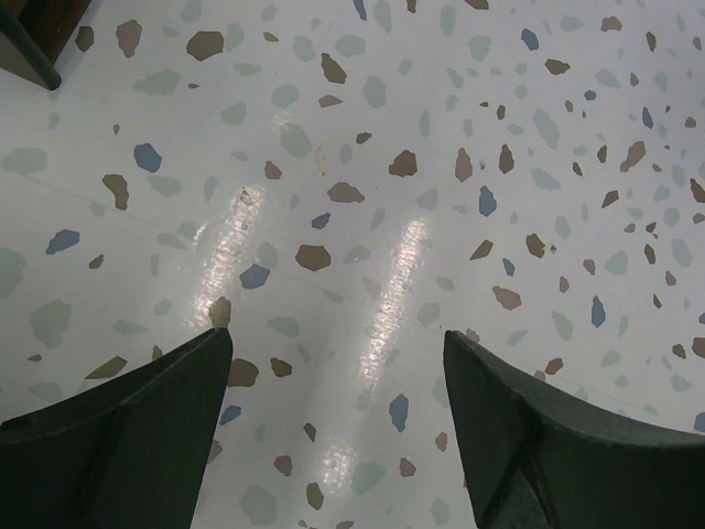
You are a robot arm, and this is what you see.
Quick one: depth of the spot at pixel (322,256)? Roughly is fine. 24 cm
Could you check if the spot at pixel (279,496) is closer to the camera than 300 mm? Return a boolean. True
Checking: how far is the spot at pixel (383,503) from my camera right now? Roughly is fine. 23 cm
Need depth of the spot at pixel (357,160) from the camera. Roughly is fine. 25 cm
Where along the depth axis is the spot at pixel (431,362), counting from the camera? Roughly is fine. 24 cm
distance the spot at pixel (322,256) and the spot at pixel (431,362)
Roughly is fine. 9 cm
